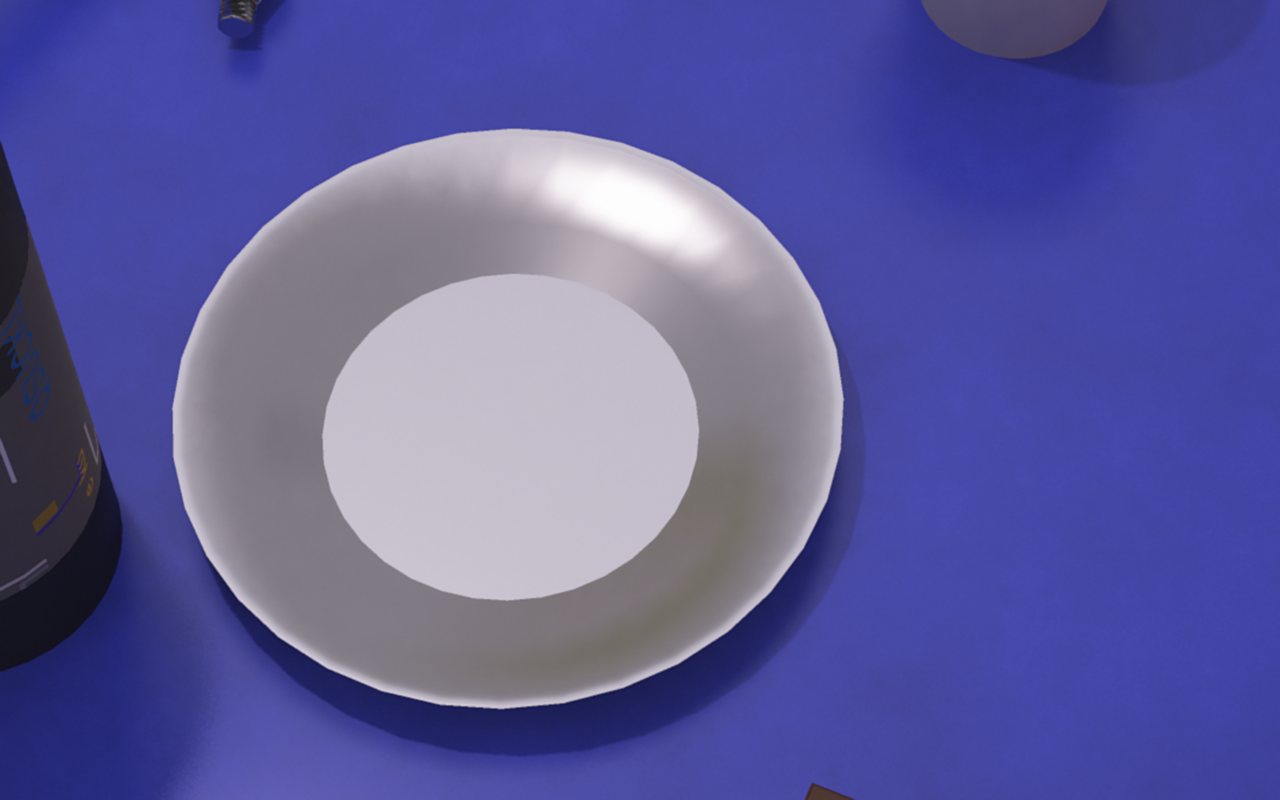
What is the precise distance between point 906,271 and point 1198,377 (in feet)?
0.314

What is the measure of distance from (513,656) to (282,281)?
0.481ft

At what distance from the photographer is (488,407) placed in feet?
3.225

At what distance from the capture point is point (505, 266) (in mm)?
1008

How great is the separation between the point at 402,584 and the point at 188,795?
0.087 m

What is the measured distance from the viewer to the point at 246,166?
1.035 m

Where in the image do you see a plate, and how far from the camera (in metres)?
(507, 418), 0.981 metres

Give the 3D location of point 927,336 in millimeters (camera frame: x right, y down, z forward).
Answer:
(88, -20, 998)

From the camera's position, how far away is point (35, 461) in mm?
875

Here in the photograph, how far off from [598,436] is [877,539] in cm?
9.0

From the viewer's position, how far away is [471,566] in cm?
95.6

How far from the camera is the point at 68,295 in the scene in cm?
101.1

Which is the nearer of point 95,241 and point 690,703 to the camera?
point 690,703

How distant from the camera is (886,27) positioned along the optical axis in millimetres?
1058

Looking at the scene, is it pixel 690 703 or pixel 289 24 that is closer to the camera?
pixel 690 703

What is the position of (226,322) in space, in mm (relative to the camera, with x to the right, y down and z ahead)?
(-125, -23, 983)

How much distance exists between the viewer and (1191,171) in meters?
1.027
